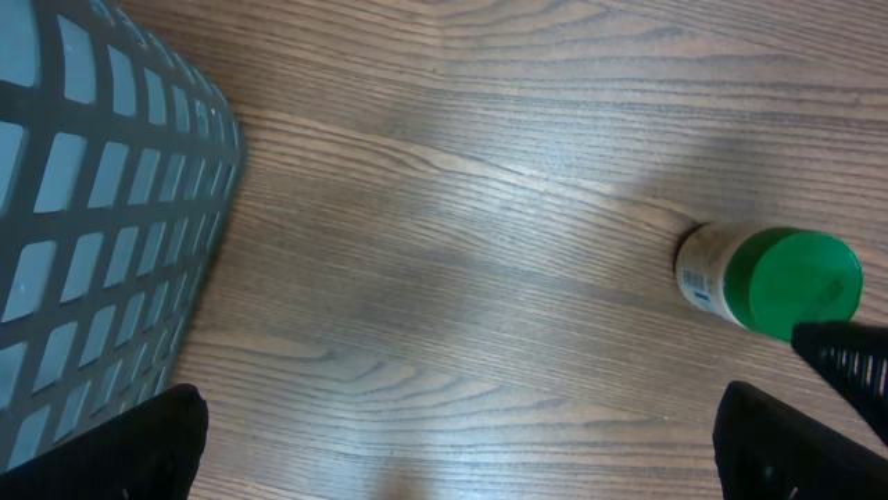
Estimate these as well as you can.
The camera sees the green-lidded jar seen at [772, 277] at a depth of 25.0 centimeters.
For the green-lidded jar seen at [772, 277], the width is 6.1 centimeters.
